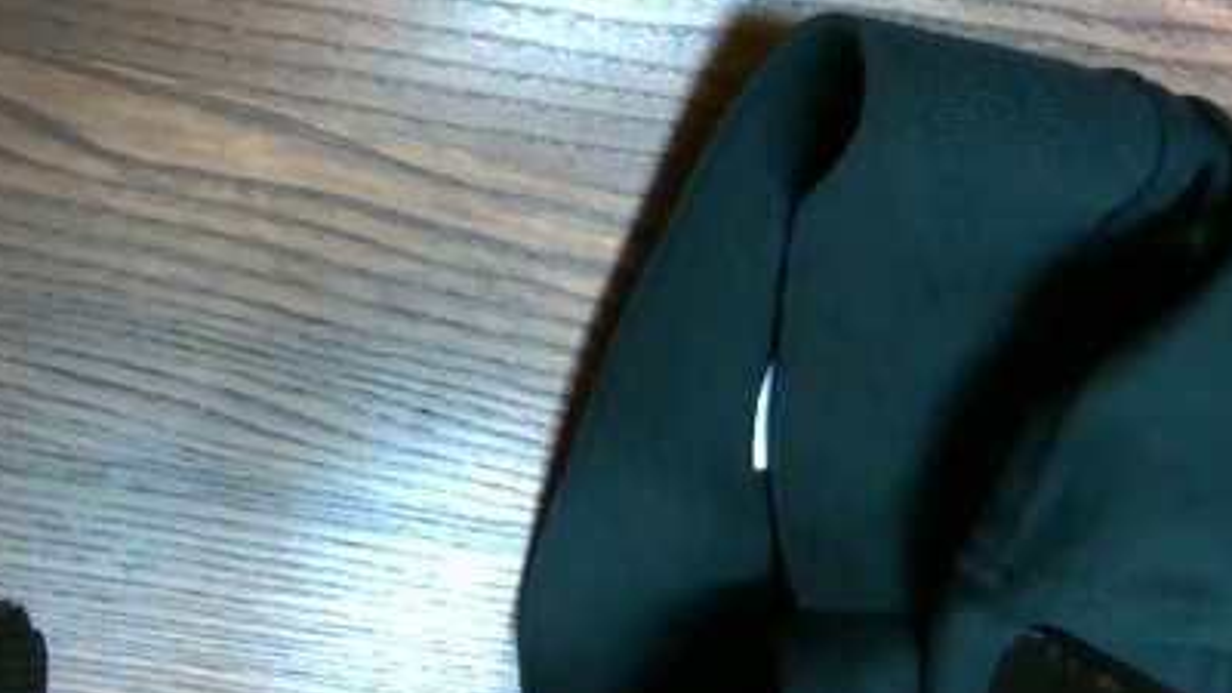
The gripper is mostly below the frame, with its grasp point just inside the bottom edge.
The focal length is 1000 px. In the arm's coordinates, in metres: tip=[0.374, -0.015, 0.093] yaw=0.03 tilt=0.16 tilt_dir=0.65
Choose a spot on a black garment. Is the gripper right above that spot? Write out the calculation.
Black garment: pixel (1070, 309)
Where the gripper would land: (449, 298)
Offset right in the image ~ 0.117 m
Offset up in the image ~ -0.002 m
Image right, in the arm's axes = (cos(yaw), sin(yaw)) = (cos(0.03), sin(0.03)) = (1.000, 0.030)
Image up, in the arm's axes = (-sin(yaw), cos(yaw)) = (-0.030, 1.000)
Move = offset right * image right + offset up * image up = 0.117 * (1.000, 0.030) + (-0.002) * (-0.030, 1.000) = (0.117, 0.002) m
Goal = tip + move = (0.374, -0.015) + (0.117, 0.002) = (0.491, -0.013) m
Distance to move = sqrt(0.117**2 + 0.002**2) = 0.117 m
Lined up (within 0.02 m)? 0.117 >= 0.02, so no
